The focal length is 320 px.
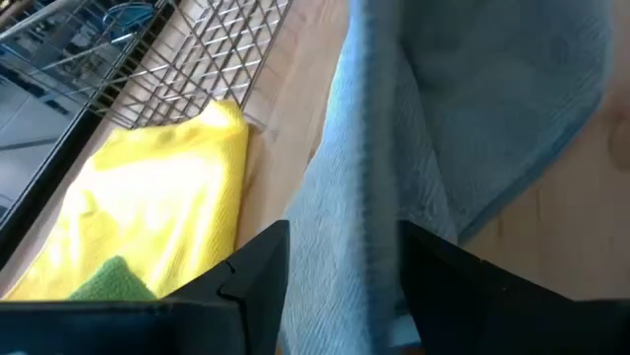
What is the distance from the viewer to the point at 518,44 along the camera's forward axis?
0.523 ft

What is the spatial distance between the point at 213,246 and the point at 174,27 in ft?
1.275

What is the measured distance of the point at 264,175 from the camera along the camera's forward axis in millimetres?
211

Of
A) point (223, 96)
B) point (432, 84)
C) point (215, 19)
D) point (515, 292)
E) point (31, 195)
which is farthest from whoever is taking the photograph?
point (215, 19)

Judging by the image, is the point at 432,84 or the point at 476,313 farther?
the point at 432,84

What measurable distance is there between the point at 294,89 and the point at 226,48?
0.138 meters

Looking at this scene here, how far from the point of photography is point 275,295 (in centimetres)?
8.1

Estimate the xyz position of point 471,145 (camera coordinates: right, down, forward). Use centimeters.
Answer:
(7.2, -1.6, 14.8)

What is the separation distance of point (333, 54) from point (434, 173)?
0.502ft

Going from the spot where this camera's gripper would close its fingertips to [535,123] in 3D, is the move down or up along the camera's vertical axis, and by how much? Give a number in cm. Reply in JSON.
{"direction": "up", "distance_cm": 4.5}

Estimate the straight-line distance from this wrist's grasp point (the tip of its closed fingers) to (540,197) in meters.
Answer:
0.085

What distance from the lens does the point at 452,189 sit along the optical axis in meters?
0.141

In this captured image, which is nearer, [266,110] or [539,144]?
[539,144]

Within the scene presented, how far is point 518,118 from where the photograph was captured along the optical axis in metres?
0.147

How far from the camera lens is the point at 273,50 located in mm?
289

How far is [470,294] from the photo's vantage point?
0.209ft

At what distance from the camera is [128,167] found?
284 millimetres

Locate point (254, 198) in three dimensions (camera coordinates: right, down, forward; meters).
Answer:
(-0.040, 0.011, 0.204)

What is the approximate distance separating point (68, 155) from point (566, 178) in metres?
0.448

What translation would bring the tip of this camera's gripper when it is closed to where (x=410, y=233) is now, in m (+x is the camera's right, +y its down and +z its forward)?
(0.017, -0.004, -0.016)

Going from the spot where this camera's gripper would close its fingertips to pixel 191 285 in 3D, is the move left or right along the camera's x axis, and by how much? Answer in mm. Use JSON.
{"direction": "left", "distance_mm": 35}

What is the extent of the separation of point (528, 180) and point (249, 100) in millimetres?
208

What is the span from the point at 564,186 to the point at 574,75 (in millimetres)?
56

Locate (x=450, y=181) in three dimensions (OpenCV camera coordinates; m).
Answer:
(0.060, 0.001, 0.143)

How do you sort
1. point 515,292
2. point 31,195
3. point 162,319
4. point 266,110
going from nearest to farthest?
point 162,319, point 515,292, point 266,110, point 31,195

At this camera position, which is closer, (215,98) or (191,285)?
(191,285)

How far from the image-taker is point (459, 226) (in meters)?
0.134
